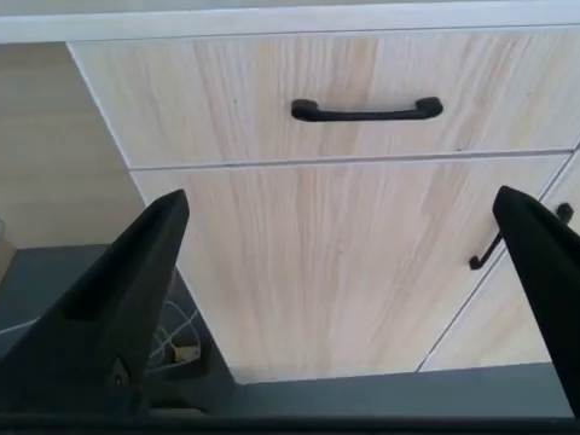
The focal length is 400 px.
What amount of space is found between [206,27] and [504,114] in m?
0.293

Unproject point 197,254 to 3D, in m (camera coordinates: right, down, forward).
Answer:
(-0.124, 0.050, 0.550)

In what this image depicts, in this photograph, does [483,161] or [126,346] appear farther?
[483,161]

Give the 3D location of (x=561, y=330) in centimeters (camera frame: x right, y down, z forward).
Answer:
(6.2, 2.6, 8.6)

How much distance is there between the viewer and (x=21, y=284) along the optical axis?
3.963ft

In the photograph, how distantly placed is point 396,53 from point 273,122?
0.400 ft

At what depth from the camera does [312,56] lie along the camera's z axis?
1.014 feet

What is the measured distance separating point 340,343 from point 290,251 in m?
0.373

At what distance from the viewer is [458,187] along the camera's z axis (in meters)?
0.480

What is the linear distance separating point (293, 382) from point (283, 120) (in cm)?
81.0

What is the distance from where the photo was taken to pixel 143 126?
1.163 feet

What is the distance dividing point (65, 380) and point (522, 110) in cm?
43.6

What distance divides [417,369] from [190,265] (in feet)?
2.361

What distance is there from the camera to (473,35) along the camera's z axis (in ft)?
1.003

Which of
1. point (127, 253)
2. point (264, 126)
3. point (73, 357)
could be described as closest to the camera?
point (73, 357)

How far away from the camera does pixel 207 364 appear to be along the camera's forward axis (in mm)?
1083

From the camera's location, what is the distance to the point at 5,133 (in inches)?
36.08

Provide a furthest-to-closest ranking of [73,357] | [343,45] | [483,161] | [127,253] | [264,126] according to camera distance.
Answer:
[483,161] → [264,126] → [343,45] → [127,253] → [73,357]

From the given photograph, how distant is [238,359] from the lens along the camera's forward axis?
869mm

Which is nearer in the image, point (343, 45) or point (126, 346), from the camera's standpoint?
point (126, 346)

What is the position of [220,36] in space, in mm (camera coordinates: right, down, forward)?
(-50, -132, 292)

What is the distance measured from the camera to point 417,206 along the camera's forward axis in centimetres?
50.4

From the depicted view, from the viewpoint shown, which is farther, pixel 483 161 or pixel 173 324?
pixel 173 324
